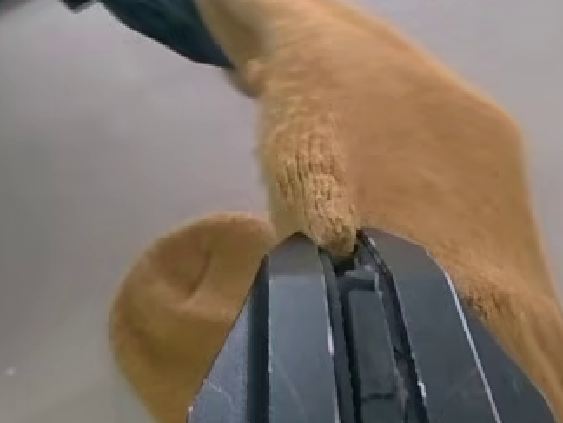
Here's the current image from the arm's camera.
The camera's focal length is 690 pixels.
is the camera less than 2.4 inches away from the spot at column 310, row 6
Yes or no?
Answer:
No.
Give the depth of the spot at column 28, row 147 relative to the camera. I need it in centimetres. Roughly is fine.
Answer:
29
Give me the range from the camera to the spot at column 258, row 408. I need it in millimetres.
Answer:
62
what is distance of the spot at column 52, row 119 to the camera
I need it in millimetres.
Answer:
300
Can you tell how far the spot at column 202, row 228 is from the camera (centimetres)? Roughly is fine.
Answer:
23
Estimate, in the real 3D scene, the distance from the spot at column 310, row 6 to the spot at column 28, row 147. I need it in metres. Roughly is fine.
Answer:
0.19
